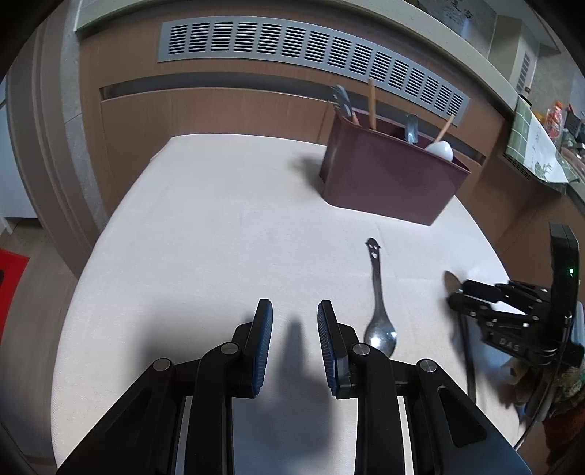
For this image, is the maroon utensil holder less than 0.11m away from the camera? Answer 'absent' if you can't see it. Answer: No.
is there a grey vent grille here Answer: Yes.
Give the pixel coordinates of a small metal spoon. Answer 'absent' if you can't see it. Answer: 378,303
